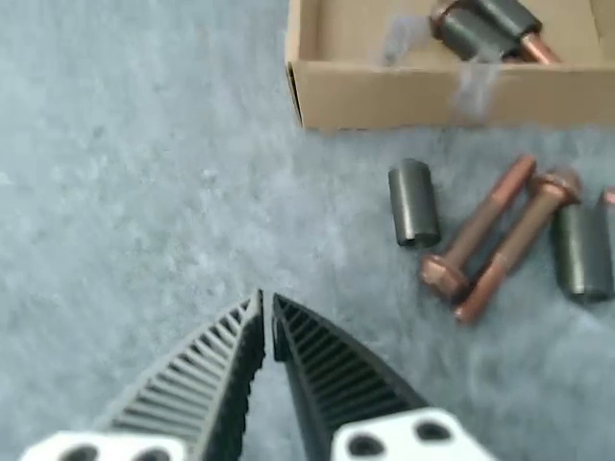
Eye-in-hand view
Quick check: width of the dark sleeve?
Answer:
1.8 centimeters
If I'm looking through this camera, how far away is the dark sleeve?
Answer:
17.4 centimeters
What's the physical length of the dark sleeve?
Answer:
3.7 centimeters
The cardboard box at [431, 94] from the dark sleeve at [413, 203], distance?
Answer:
5.1 centimeters
